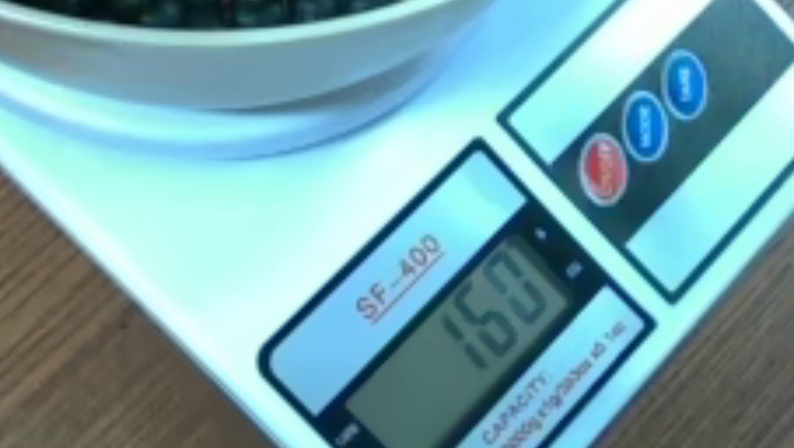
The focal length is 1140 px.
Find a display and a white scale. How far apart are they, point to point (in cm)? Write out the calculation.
Display: pixel (484, 334), depth ≈ 23.6 cm
White scale: pixel (428, 253), depth ≈ 23.6 cm
Difference in the image plane ≈ 2.0 cm
Depth difference = 23.6 - 23.6 = 0.0 cm
Distance = √(difference in the image plane² + depth difference²) = √(2.0² + 0.0²) = 2.0 cm
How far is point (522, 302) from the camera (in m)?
0.239
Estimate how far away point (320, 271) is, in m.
0.230
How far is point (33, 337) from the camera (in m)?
0.240
